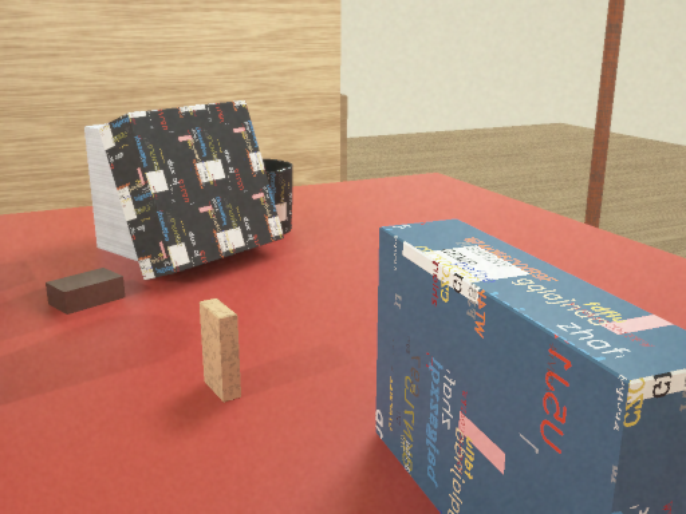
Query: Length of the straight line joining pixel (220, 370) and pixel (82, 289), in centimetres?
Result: 19.4cm
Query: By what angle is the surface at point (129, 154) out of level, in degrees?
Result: 90 degrees
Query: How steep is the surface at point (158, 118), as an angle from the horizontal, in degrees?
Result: 70 degrees
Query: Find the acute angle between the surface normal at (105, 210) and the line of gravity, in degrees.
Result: 90 degrees
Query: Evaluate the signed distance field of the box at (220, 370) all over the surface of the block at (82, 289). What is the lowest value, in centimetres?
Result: 16.6cm
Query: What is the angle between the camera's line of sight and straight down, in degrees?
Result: 72 degrees
